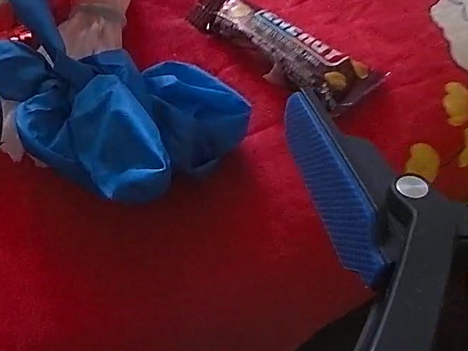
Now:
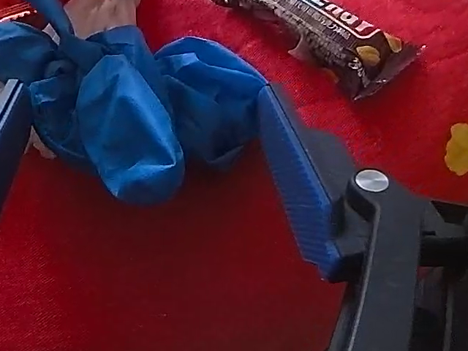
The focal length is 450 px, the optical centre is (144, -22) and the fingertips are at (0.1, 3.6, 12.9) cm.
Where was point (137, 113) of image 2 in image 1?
[130, 125]
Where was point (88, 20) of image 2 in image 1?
[77, 42]
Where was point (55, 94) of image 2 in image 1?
[49, 108]
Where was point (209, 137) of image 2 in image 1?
[189, 149]
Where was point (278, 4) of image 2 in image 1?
[255, 32]
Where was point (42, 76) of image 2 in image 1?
[37, 92]
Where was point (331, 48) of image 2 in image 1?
[302, 74]
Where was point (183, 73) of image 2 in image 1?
[165, 92]
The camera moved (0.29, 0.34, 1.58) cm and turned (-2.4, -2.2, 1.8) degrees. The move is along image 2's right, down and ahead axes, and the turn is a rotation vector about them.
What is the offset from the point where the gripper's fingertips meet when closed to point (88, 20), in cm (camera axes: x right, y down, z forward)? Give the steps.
In image 1: (77, 42)
Lens distortion: too large to triangulate
Depth ≈ 15.2 cm
Right of the camera = (x − centre x) × depth / focal length = (88 − 144) × 15.2 / 450 = -1.9 cm
Down from the camera = (y − centre y) × depth / focal length = (20 − (-22)) × 15.2 / 450 = 1.4 cm
Offset = (right, down, depth) − fingertips = (-1.9, 1.4, 15.2) − (0.1, 3.6, 12.9) = (-2.0, -2.2, 2.3) cm
Is that point where the fingertips would close? no
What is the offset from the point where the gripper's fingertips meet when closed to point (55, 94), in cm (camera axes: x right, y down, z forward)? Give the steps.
In image 1: (49, 108)
Lens distortion: too large to triangulate
Depth ≈ 11.7 cm
Right of the camera = (x − centre x) × depth / focal length = (55 − 144) × 11.7 / 450 = -2.3 cm
Down from the camera = (y − centre y) × depth / focal length = (94 − (-22)) × 11.7 / 450 = 3.0 cm
Offset = (right, down, depth) − fingertips = (-2.3, 3.0, 11.7) − (0.1, 3.6, 12.9) = (-2.4, -0.6, -1.2) cm
Is that point where the fingertips would close? maybe
